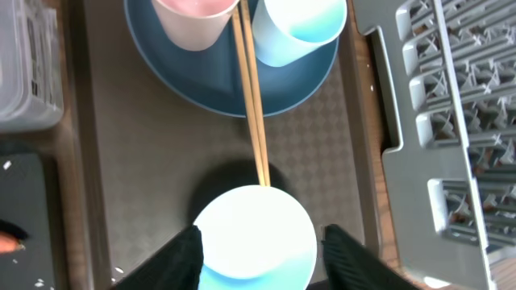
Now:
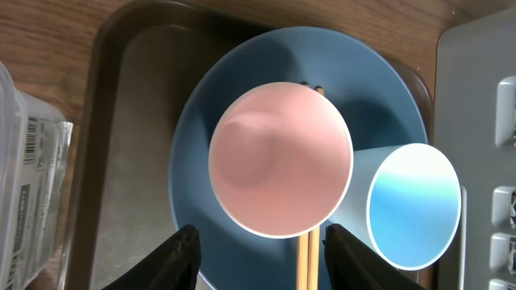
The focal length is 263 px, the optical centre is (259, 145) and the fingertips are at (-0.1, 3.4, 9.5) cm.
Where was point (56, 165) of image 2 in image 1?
[50, 36]
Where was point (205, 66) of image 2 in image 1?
out of view
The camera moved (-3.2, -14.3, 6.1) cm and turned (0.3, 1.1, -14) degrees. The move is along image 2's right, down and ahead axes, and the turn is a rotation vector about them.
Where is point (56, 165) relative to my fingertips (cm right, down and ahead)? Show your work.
Match in image 1: (50, 36)
Lens distortion: small
With the camera's turn undone = (50, 36) rotated by (-0.3, -1.1, 14) degrees = (75, -12)
Parallax in y = -12 − 165 = -177 px
Pixels from centre = -12 − 145 = -157 px
Depth = (focal length × move down − pixels from centre × move ahead) ÷ parallax = (263 × (-14.3) − (-157) × 6.1) ÷ (-177) = (-3760.9 − (-957.7)) ÷ (-177) = -2803.2 ÷ (-177) = 15.8 cm
Right of the camera ≈ -12.4 cm
Down from the camera ≈ 1.2 cm
From the fingertips = (right, down, depth) − fingertips = (-12.4, 1.2, 15.8) − (-0.1, 3.4, 9.5) = (-12.3, -2.2, 6.3) cm
Between the fingers? no
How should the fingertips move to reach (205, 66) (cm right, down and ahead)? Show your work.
Match in image 1: out of view, so can't triangulate
Depth by eye ≈ 20.3 cm
Right of the camera = (x − centre x) × depth ÷ focal length = (205 − 259) × 20.3 ÷ 263 = -4.2 cm
Down from the camera = (y − centre y) × depth ÷ focal length = (66 − 145) × 20.3 ÷ 263 = -6.1 cm
From the fingertips = (right, down, depth) − fingertips = (-4.2, -6.1, 20.3) − (-0.1, 3.4, 9.5) = (-4.1, -9.5, 10.8) cm
Between the fingers? no
